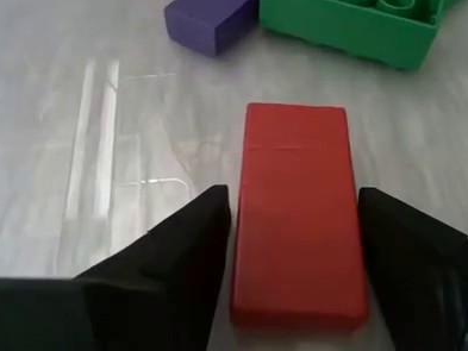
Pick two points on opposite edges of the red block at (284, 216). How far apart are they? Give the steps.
Physical size ≈ 2.9 cm
Edge pixels: (239, 216), (357, 218)
Size in the image = sqrt((357 - 239)^2 + (218 - 216)^2) = 118 px
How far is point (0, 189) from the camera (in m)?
0.113
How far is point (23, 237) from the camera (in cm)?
10.5
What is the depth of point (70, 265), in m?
0.101
